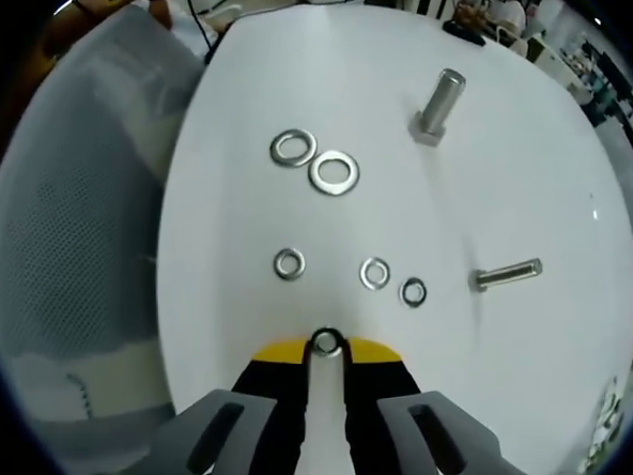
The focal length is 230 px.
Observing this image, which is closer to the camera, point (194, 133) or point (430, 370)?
point (430, 370)

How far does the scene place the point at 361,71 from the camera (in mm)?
189

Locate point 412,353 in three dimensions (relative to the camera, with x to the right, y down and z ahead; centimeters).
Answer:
(5.8, 7.1, 11.7)

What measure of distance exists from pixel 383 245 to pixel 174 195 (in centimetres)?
15.9

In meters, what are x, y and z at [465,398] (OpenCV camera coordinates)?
(0.105, 0.114, 0.104)

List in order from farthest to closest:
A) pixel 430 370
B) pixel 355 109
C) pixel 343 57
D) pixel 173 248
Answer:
pixel 343 57, pixel 355 109, pixel 173 248, pixel 430 370

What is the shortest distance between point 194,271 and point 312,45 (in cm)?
28.4

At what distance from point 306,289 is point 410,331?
0.069 meters

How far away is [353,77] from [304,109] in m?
0.072

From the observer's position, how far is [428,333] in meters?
0.120

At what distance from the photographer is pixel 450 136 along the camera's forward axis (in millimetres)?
162

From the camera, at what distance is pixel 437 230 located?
0.138m

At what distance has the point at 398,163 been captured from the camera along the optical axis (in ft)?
0.503

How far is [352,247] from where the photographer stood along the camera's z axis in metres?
0.137

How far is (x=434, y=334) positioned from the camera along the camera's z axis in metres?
0.120

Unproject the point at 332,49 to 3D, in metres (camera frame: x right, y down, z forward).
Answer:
(0.018, -0.227, 0.205)

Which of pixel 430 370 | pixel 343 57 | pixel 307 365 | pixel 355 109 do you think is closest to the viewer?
pixel 307 365

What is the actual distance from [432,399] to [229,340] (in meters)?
0.116

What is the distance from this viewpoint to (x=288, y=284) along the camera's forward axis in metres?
0.132

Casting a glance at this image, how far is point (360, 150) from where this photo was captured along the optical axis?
15.7 centimetres

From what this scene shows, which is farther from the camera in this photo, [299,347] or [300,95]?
[300,95]

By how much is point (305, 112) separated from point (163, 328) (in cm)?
20.0

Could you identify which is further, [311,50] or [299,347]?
[311,50]
